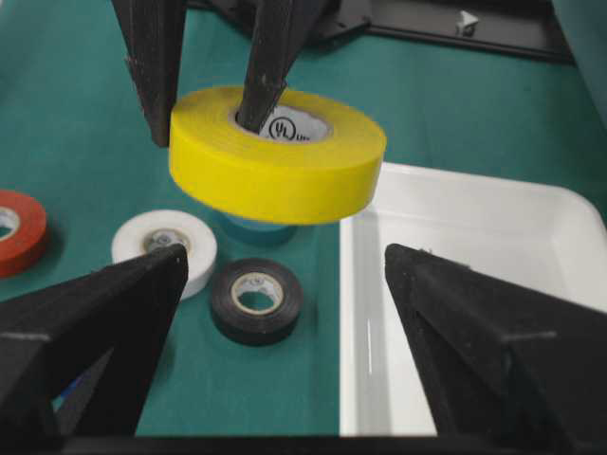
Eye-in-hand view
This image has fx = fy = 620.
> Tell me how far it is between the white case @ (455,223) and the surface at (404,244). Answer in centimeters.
5.7
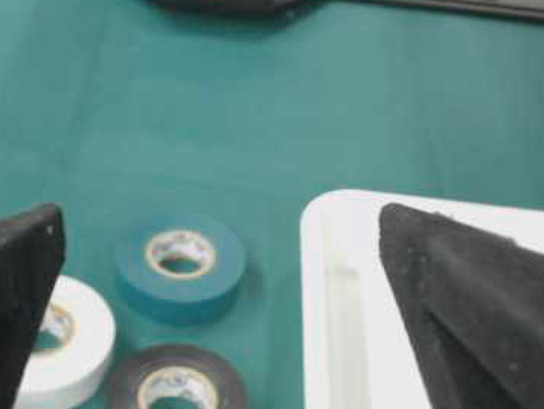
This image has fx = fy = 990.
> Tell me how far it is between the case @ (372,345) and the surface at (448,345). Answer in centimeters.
39.2
